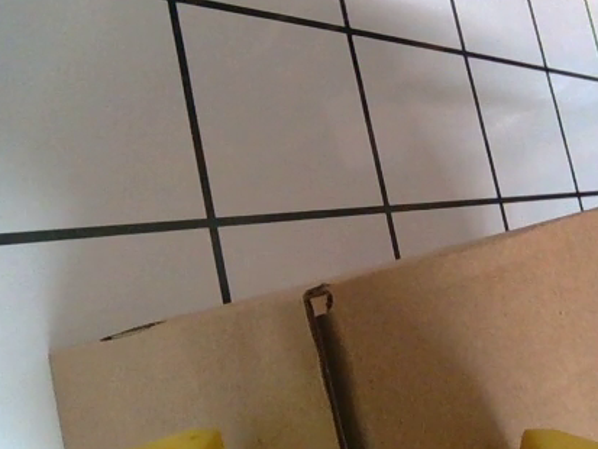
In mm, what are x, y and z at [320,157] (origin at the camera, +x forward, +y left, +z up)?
(282, -11, 33)

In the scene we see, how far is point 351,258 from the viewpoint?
0.277 m

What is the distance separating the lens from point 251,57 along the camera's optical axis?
272 millimetres

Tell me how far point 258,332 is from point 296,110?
0.204 meters

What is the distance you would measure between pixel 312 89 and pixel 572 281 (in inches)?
7.80

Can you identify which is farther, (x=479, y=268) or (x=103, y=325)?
(x=103, y=325)

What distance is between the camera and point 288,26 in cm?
29.0

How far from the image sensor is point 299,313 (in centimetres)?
8.0

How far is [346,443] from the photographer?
74 mm

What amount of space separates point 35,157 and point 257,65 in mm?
108

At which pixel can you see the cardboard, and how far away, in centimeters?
[493, 345], 9.3 centimeters

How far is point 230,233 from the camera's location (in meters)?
0.244

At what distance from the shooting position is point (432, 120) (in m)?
0.335

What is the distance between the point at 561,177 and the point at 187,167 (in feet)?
0.944

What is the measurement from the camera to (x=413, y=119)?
326 mm

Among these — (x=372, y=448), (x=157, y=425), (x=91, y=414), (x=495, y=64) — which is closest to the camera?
(x=372, y=448)

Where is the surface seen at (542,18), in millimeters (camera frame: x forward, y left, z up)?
(441, -193, 164)

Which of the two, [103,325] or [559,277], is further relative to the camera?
[103,325]
